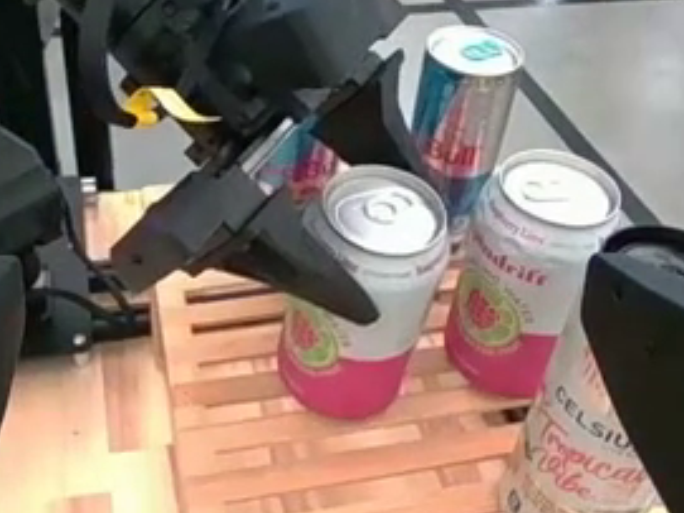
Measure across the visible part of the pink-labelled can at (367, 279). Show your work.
Physical span ≈ 12.5 cm
Edges: (338, 418), (390, 170)
Span in the image = sqrt((390 - 338)^2 + (418 - 170)^2) = 253 px
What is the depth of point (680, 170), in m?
2.207
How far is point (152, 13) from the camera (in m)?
0.326
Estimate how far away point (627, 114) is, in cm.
241.7
